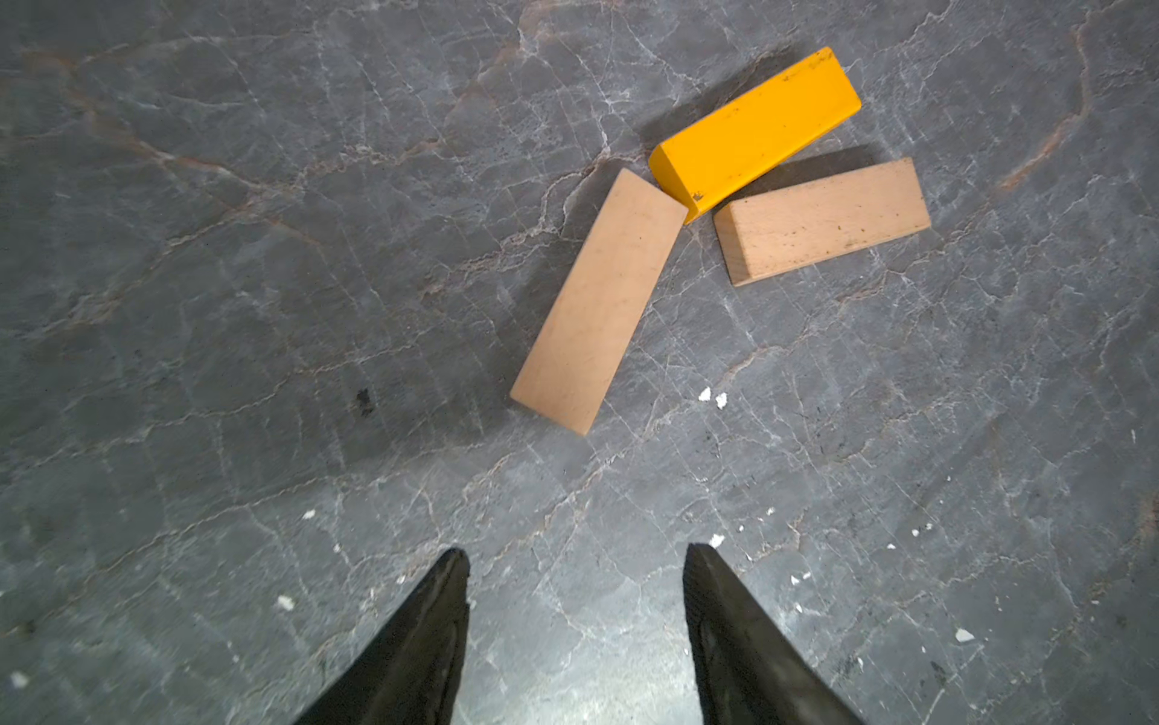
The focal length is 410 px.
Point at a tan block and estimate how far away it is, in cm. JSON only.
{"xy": [598, 301], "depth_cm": 14.3}
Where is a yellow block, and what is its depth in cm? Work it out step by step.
Location: (754, 125)
Opposite edges: (733, 99), (777, 165)
Apparent size = √((777 − 733)² + (165 − 99)²) = 79 px
True size ≈ 3.0 cm
Distance from the camera = focal length × true size / apparent size = 410 × 3.0 / 79 = 15.6 cm
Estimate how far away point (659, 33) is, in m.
0.171
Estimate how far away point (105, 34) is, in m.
0.137
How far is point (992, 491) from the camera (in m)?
0.181
